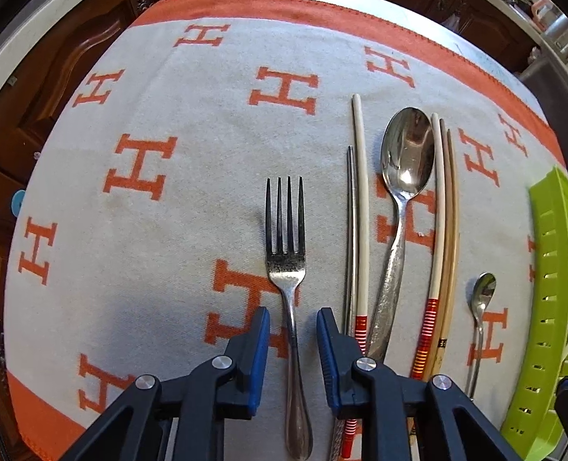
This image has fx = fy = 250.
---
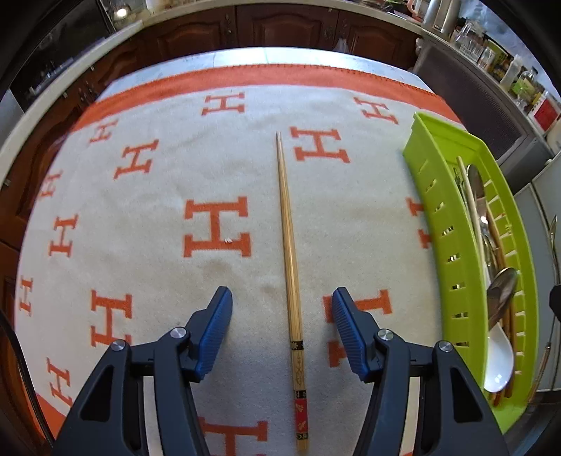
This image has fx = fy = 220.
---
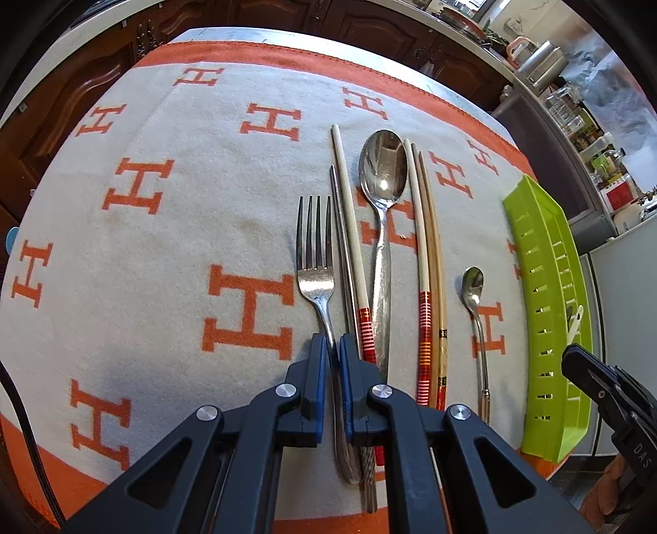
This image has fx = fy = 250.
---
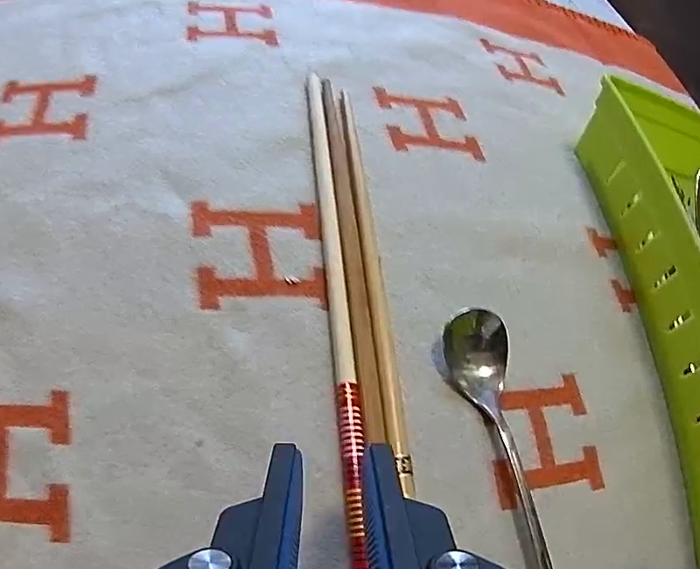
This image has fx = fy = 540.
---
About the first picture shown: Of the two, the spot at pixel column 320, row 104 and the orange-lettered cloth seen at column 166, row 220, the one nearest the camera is the orange-lettered cloth seen at column 166, row 220.
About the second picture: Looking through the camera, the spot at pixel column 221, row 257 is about 5 inches away.
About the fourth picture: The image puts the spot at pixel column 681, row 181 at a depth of 11 inches.
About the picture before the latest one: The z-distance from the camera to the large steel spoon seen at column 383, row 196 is 6 inches.
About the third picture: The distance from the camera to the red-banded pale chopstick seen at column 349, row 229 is 6 inches.
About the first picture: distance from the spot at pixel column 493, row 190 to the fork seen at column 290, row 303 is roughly 8 inches
